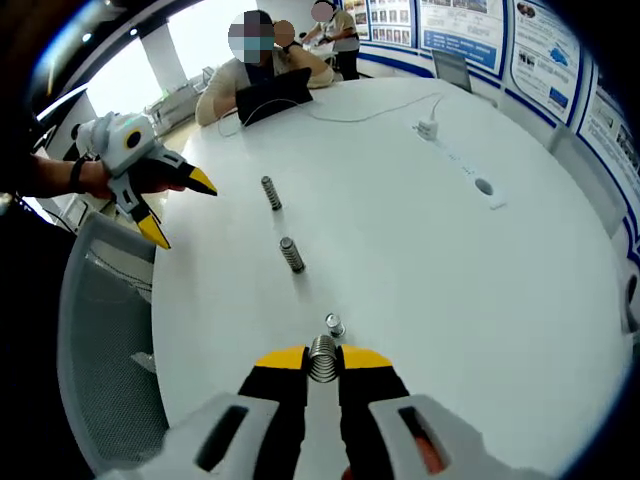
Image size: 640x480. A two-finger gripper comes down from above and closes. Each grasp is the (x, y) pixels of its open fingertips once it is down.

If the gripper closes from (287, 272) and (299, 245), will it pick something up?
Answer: Yes

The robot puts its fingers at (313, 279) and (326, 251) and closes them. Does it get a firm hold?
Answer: No

